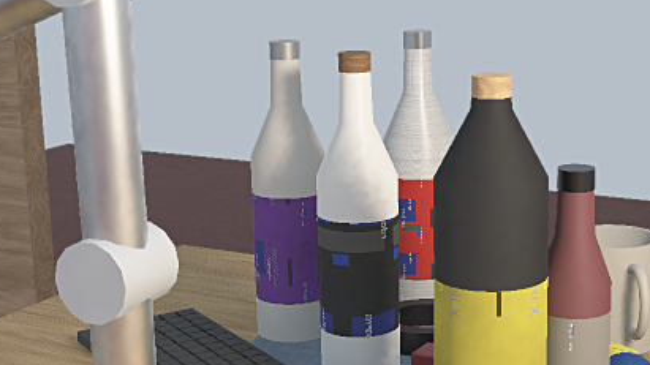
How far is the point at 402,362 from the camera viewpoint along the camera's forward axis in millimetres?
1227

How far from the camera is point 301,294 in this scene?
1.284 metres

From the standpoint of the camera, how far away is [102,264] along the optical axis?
2.949ft

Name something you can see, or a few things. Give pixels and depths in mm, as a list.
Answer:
- bottle (287, 207): 1263 mm

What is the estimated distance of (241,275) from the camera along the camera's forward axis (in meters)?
1.538

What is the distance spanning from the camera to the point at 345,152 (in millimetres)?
1159

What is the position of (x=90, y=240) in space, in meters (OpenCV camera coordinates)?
(-0.165, 0.041, 0.906)

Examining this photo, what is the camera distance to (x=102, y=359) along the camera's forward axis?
3.053 feet

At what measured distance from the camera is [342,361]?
3.914ft

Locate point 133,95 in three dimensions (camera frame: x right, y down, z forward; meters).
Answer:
(-0.134, -0.061, 0.902)

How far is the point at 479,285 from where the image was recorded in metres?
0.941
